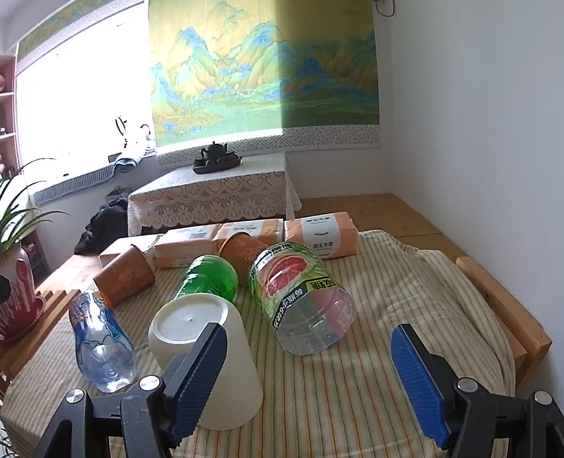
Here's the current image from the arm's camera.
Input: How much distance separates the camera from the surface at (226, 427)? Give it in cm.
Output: approx. 18.5 centimetres
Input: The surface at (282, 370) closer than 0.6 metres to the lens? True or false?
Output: true
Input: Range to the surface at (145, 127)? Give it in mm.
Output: approx. 2323 millimetres
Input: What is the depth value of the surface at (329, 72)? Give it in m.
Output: approx. 1.559 metres
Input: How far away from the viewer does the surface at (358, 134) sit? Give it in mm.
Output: approx. 1709 millimetres
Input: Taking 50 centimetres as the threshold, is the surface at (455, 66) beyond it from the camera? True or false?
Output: true
